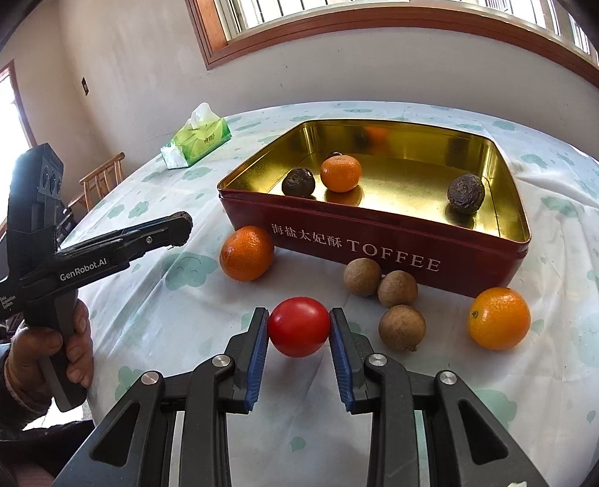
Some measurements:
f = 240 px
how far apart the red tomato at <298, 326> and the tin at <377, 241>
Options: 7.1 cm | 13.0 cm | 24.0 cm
7.1 cm
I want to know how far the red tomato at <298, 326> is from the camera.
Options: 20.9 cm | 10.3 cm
10.3 cm
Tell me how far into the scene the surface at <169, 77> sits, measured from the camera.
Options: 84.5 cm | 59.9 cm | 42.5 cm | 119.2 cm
84.5 cm
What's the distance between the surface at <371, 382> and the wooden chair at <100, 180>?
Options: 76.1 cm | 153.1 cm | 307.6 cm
153.1 cm
